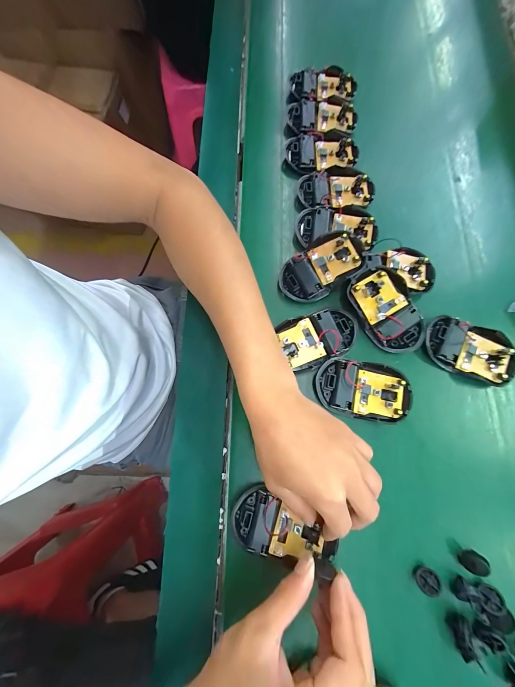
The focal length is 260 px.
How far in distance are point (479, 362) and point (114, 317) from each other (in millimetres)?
436

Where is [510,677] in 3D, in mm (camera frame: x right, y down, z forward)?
(213, 280, 215)

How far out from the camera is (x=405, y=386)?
26.4 centimetres

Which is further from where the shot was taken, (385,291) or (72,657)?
(72,657)

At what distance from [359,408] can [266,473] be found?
0.393 feet

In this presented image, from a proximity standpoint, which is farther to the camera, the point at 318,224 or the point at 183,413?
the point at 318,224

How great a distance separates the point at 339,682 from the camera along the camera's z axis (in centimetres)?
14.8

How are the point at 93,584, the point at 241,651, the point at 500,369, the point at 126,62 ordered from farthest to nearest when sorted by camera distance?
the point at 126,62
the point at 93,584
the point at 500,369
the point at 241,651

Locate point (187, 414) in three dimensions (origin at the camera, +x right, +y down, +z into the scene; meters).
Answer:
(-0.072, 0.073, 0.263)

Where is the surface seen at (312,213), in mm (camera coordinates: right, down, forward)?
(67, -158, 313)

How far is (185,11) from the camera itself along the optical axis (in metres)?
0.661

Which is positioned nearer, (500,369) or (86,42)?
(500,369)

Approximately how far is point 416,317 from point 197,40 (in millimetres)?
937

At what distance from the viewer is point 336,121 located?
352 millimetres

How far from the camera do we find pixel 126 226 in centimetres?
92.4

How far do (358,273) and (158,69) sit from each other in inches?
43.24

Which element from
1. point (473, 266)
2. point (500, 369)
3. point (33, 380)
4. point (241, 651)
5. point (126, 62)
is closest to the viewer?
point (241, 651)

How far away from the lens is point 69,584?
2.034 ft

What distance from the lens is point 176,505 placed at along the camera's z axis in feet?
0.803

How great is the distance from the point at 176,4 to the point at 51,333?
99.6 cm

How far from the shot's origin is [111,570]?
26.24 inches

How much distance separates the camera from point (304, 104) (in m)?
0.357

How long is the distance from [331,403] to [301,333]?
81mm
